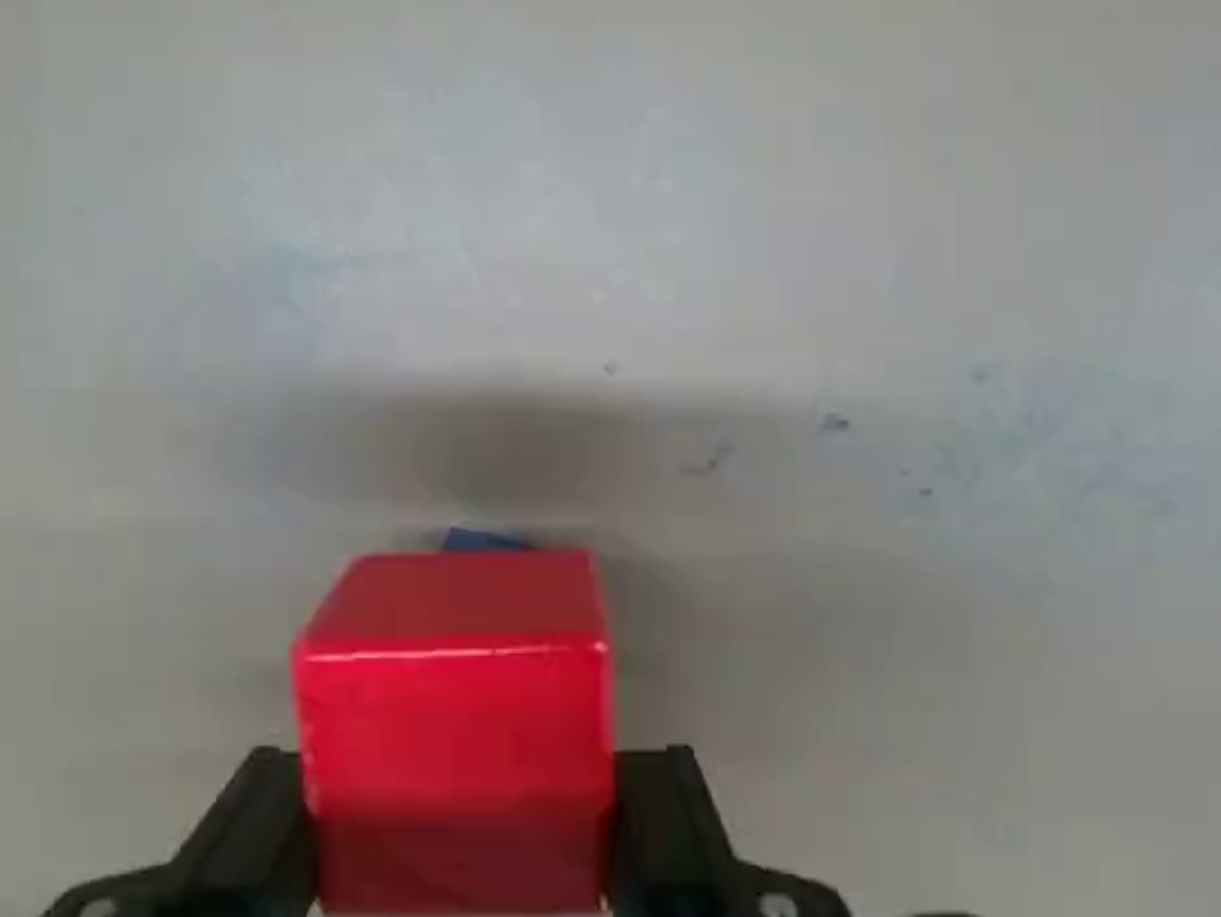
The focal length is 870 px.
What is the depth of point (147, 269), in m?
0.22
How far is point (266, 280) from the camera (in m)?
0.22
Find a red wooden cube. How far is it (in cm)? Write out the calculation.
Pixel: (451, 722)
Endpoints: (298, 733), (613, 733)
Apparent size = 613 − 298 = 315 px
Real size ≈ 4.4 cm
Distance from the camera = focal length × real size / apparent size = 870 × 4.4 / 315 = 12.2 cm
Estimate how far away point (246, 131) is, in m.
0.21
